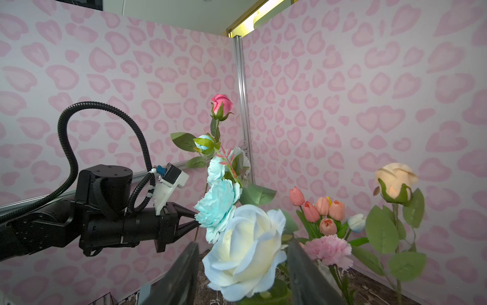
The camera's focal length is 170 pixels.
Check the distance from my fingertips to the pink carnation. Measure in metres.
0.226
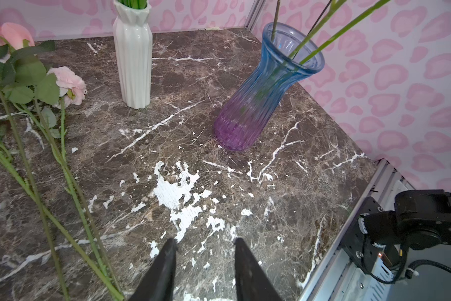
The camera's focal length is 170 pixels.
Check the distance from my fingertips to the stem at (22, 150). Measure in metres.
0.352
